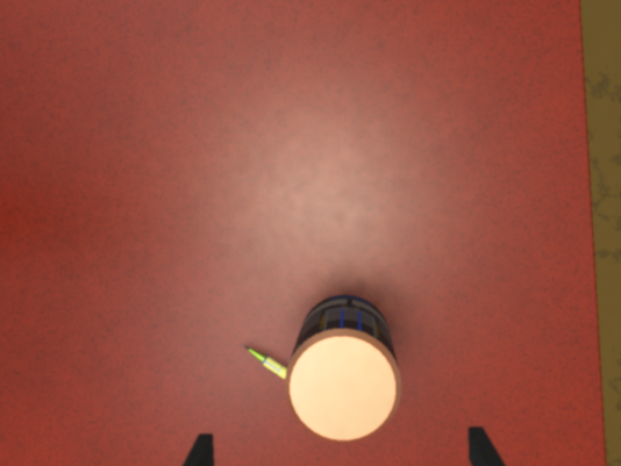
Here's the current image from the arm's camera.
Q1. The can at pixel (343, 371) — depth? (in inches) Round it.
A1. I'd say 13 inches.

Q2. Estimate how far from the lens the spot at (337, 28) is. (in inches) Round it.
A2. It's about 17 inches away.

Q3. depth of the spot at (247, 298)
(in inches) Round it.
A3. I'd estimate 18 inches.

